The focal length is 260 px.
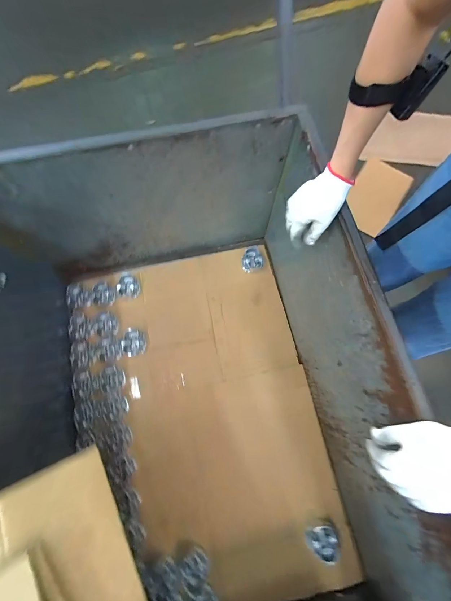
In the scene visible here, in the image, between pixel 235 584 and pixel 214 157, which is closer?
pixel 214 157

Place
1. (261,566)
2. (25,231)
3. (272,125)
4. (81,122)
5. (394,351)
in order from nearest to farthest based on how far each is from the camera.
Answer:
(394,351), (272,125), (25,231), (261,566), (81,122)

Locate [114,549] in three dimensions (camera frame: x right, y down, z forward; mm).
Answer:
(-169, 378, 399)

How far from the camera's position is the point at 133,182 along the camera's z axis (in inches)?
23.83

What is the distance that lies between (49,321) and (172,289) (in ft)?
1.32

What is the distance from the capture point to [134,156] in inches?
21.15

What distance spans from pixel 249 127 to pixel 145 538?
104.2 centimetres

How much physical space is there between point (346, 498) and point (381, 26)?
0.94 metres

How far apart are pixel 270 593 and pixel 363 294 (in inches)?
33.00

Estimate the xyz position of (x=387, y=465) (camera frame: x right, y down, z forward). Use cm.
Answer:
(23.4, 23.9, 38.1)

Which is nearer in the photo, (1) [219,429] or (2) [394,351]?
(2) [394,351]

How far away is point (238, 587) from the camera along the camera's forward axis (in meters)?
0.70

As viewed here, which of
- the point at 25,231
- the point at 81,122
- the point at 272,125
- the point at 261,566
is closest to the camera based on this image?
the point at 272,125

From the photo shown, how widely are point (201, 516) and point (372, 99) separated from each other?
3.291 feet

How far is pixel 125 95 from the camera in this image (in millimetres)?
1321

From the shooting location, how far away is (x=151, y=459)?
784 mm

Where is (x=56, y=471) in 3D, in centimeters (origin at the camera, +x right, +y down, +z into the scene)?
(-24.5, 24.7, 38.0)

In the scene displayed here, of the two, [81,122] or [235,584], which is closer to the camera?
[235,584]

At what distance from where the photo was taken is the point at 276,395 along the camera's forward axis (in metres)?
0.84

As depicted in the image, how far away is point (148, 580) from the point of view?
26.68 inches

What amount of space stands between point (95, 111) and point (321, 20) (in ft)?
4.50

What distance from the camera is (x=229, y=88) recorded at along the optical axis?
1.41m

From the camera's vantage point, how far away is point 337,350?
0.57m
